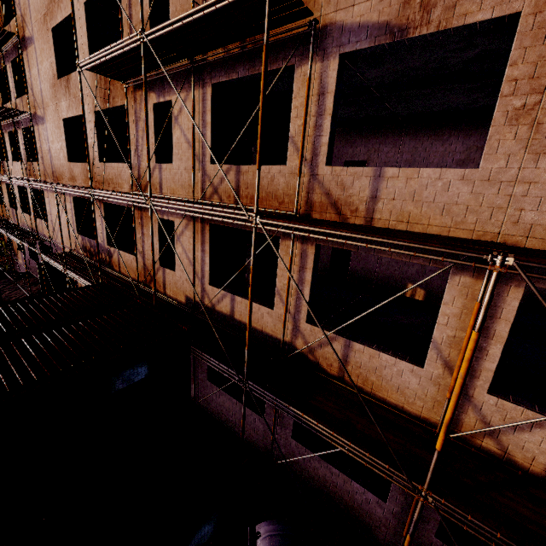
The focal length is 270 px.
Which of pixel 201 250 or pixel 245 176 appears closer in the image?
pixel 245 176

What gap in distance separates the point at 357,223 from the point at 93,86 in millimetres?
13546

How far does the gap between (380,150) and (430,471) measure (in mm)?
12581

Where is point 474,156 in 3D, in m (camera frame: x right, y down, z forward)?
(8.01, -4.62, 10.84)

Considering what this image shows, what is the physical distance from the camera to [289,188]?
699cm

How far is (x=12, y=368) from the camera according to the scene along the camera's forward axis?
17.4 feet

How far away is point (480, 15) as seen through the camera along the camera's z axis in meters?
4.32

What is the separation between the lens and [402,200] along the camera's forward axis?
5.47 meters

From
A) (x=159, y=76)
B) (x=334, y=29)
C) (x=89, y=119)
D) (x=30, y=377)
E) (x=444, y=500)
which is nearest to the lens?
(x=444, y=500)

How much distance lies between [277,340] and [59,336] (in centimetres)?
550

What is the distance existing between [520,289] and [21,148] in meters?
28.9

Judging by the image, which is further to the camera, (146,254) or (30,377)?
(146,254)

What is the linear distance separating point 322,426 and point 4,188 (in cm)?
3430

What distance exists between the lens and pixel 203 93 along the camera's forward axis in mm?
8188

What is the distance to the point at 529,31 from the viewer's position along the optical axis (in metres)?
4.04

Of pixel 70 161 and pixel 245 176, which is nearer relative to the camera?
pixel 245 176

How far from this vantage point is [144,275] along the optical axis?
1235 cm

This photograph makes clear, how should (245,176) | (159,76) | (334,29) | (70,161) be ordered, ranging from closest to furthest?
(334,29) → (245,176) → (159,76) → (70,161)

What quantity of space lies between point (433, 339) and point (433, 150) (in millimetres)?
9598

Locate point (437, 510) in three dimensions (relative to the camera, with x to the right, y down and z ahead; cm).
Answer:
(262, 379, 436)

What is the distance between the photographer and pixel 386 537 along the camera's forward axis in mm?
7121

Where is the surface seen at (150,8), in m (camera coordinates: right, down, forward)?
(-3.87, -8.38, 8.63)

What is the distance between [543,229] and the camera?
433 centimetres
